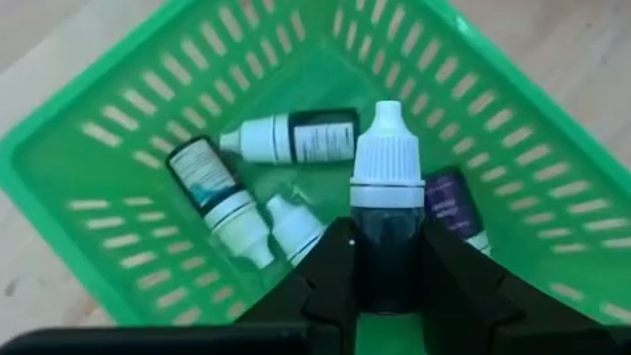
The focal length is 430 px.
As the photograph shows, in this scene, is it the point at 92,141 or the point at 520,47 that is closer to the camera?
the point at 92,141

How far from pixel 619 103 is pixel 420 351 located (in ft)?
0.409

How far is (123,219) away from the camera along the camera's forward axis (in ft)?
0.439

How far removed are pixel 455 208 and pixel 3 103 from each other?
17.6 cm

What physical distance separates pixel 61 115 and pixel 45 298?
0.280 ft

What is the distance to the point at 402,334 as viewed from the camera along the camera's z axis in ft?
0.496

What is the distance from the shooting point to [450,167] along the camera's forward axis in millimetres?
157

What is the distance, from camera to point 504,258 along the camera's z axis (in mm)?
156

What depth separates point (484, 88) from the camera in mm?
117

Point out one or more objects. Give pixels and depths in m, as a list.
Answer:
- green basket (167, 88): 0.131 m
- white cap (387, 160): 0.096 m
- small dropper bottle (387, 213): 0.094 m

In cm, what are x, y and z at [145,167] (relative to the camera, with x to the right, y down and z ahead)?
(-5.7, -0.4, 14.8)

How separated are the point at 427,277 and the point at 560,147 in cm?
5.6

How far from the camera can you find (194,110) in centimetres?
14.8

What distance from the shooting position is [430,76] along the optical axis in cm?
13.3

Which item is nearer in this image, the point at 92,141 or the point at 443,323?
the point at 443,323

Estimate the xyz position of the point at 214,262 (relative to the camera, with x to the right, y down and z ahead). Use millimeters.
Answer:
(-35, 29, 153)

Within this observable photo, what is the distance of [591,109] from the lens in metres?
0.163

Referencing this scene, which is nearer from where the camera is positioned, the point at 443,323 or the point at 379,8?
the point at 443,323
